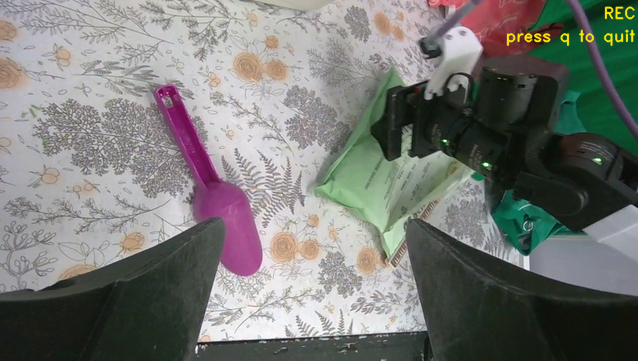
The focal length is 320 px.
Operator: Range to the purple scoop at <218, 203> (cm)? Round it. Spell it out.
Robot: Thirty-four centimetres
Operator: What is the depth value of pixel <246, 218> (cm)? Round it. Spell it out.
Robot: Thirty-six centimetres
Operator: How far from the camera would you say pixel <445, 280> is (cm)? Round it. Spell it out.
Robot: Eleven centimetres
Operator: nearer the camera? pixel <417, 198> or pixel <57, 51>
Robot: Pixel <57, 51>
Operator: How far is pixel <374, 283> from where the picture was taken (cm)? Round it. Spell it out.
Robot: Fifty centimetres
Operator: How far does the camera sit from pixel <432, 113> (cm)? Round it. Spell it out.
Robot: Thirty-eight centimetres
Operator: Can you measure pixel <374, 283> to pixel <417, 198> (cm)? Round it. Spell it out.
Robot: Fifteen centimetres
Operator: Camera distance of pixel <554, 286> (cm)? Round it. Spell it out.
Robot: Seven centimetres
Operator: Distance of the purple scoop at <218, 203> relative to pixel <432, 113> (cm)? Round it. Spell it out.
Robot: Twenty-six centimetres
